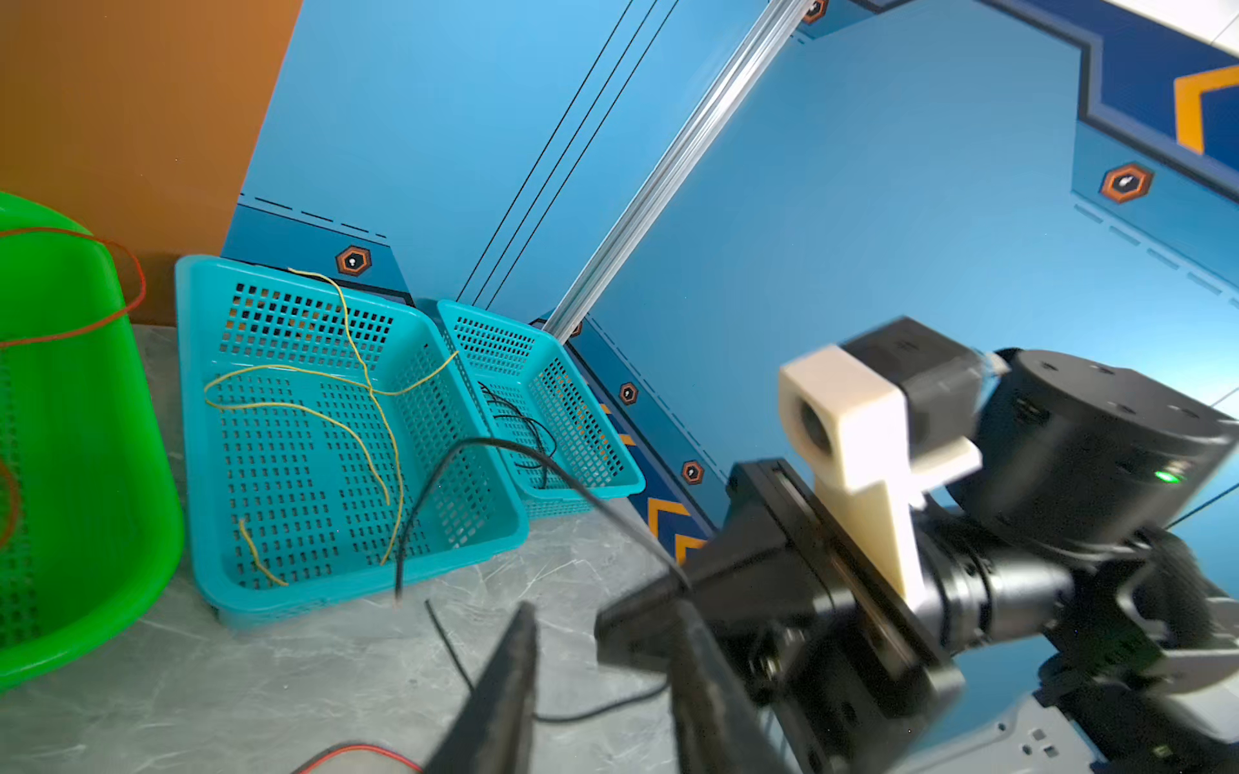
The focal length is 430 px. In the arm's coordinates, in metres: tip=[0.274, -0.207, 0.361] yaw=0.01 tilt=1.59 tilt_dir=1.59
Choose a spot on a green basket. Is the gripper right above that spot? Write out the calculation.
Green basket: pixel (92, 552)
Going straight down, the gripper lands: below the image
Error right in the image ~ -0.183 m
Error up in the image ~ 0.144 m
Image right, in the arm's axes = (cos(yaw), sin(yaw)) = (cos(0.01), sin(0.01)) = (1.000, 0.010)
Image up, in the arm's axes = (-sin(yaw), cos(yaw)) = (-0.010, 1.000)
Move = error right * image right + error up * image up = -0.183 * (1.000, 0.010) + 0.144 * (-0.010, 1.000) = (-0.184, 0.142) m
New position = tip + move = (0.274, -0.207) + (-0.184, 0.142) = (0.090, -0.065) m
Distance to move = sqrt((-0.184)**2 + 0.142**2) = 0.232 m
Lined up (within 0.02 m)? 0.232 >= 0.02, so no
